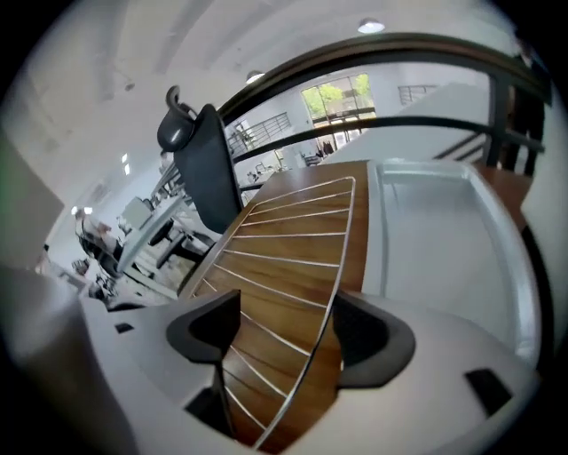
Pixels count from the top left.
The range from the camera to pixel (181, 278) is 1.24 m.
